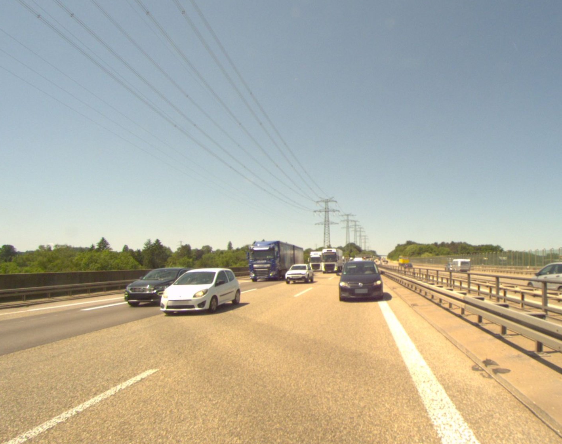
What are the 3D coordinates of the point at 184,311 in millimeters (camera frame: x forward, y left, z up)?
(11988, 2846, -2840)

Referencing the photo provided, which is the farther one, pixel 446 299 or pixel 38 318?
pixel 38 318

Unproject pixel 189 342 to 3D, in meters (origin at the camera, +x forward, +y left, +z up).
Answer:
(8.46, 1.94, -2.72)

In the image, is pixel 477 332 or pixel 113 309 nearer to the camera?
pixel 477 332

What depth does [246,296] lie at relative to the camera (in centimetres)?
1943

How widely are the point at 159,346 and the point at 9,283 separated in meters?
15.3

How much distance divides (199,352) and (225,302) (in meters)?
6.09

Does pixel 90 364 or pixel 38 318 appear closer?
pixel 90 364

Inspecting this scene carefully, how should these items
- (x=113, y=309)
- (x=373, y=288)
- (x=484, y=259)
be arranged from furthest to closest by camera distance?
(x=484, y=259) > (x=113, y=309) > (x=373, y=288)

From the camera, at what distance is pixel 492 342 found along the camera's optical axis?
19.3ft

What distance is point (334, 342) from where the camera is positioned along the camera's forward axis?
726cm

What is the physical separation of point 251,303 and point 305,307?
3221 mm

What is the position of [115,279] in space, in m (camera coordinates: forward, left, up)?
(27.07, 10.64, -4.04)

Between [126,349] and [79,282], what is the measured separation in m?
18.0

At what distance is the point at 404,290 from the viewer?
679 inches

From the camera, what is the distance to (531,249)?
44.5 meters

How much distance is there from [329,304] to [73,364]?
8838 mm

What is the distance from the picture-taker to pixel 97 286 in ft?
77.4

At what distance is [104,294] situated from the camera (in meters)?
24.0

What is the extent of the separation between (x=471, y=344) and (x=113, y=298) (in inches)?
814

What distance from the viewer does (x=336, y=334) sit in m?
8.05

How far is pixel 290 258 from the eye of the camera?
41.1 metres

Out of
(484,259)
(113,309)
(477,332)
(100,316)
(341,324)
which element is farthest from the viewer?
(484,259)
